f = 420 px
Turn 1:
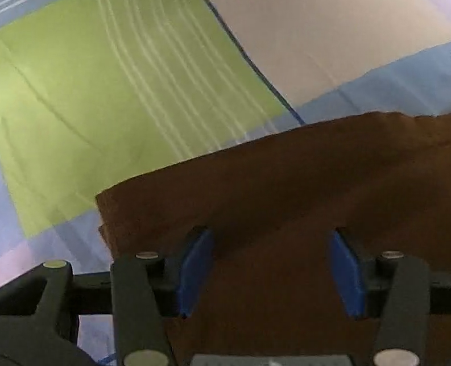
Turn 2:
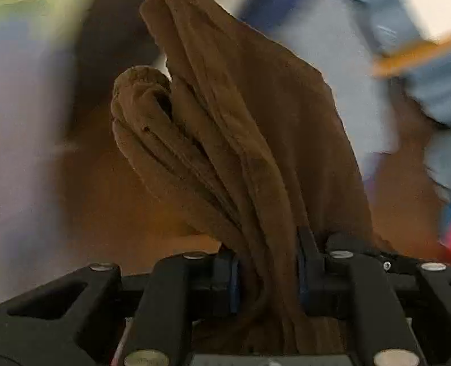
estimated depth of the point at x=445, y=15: 24.9 in
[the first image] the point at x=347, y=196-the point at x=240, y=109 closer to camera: the point at x=347, y=196
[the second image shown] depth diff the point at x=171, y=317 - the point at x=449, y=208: -80.0 in
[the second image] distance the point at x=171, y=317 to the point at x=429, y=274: 2.2 in
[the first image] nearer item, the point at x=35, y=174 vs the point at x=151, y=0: the point at x=35, y=174
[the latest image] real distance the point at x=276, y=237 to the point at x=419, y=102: 84.3 in
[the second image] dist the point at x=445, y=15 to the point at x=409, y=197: 52.3 in
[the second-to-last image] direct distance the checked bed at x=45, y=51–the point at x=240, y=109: 4.4 in
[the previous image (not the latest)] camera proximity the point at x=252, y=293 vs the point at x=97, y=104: the point at x=252, y=293
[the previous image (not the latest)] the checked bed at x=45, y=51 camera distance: 8.3 in
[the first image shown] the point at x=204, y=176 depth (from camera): 7.0 in
